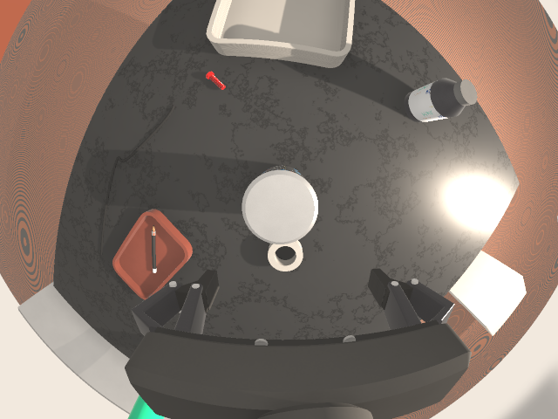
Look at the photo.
Please estimate how far the can at 280,206 lies from the bolt at 214,79. Answer in inches. Roughly is fine. Return JSON.
Answer: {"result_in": 8}
Figure out whether the tray at 140,254 or the can at 280,206 is nearer the camera. Return JSON.
Answer: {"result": "can"}
How far from the camera would you say the bolt at 214,79 is, in inches? Roughly is fine. Return JSON.
Answer: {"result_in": 11}
Which is closer to the camera if you compare the bottle at 439,99 and the point at 377,77? Return JSON.
Answer: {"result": "bottle at 439,99"}
Depth reading at the point at 112,374, in inches? Roughly is fine. Return JSON.
Answer: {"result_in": 14}
